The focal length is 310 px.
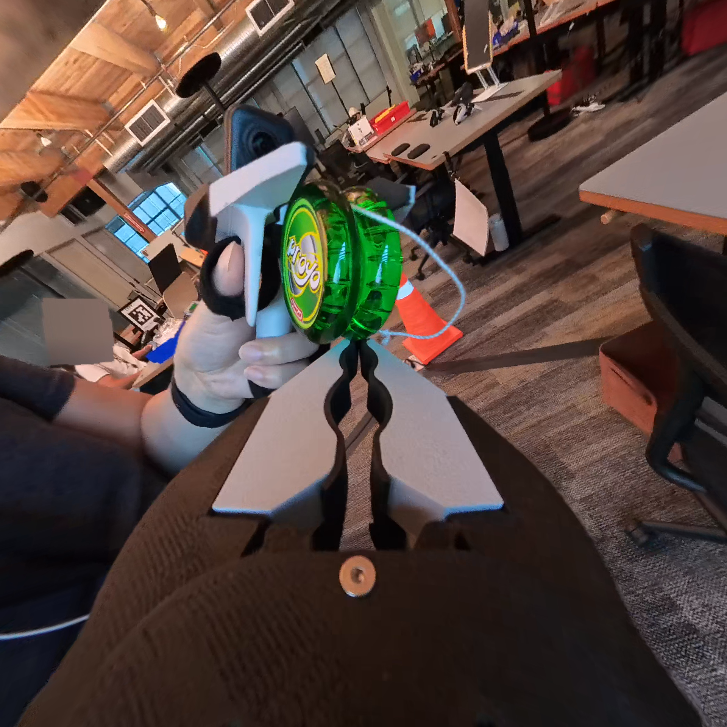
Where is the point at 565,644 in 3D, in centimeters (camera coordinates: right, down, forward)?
(2.8, 3.9, 4.3)

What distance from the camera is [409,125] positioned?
3.128 m

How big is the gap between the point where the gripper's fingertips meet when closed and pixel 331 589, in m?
0.115

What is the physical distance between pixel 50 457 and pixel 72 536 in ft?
0.206

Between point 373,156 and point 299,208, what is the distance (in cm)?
357.0

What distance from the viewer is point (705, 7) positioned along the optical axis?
2246 mm

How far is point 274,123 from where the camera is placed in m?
0.200

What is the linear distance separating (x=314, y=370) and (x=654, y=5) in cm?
404.0

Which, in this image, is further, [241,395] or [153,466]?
[153,466]

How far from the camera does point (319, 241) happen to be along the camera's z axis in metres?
0.102

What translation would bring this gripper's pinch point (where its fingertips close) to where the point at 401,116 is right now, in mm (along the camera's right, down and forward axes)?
(442, -2877, 3415)

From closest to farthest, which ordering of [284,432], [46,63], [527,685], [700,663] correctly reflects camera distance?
[527,685] → [284,432] → [700,663] → [46,63]

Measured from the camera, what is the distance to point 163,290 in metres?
2.081

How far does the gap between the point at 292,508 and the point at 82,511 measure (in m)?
0.272

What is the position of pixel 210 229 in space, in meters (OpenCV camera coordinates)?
(-0.069, -0.060, 0.137)

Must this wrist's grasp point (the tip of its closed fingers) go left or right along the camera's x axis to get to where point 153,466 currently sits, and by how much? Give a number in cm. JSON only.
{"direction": "left", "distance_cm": 21.8}

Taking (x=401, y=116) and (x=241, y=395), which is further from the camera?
(x=401, y=116)

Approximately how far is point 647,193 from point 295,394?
2.959 feet

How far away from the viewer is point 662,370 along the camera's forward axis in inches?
33.69

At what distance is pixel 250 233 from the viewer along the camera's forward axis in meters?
0.118

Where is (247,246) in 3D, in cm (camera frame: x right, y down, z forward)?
(-4.8, -4.8, 12.5)

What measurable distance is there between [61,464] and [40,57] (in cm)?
312.8

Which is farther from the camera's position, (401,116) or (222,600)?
(401,116)

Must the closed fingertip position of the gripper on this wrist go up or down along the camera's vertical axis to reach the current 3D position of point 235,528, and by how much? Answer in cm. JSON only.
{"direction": "down", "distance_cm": 4.6}

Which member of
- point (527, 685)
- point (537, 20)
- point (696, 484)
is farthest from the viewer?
point (537, 20)

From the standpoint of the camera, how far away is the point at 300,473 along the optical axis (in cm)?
7.2

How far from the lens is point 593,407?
1.180 meters
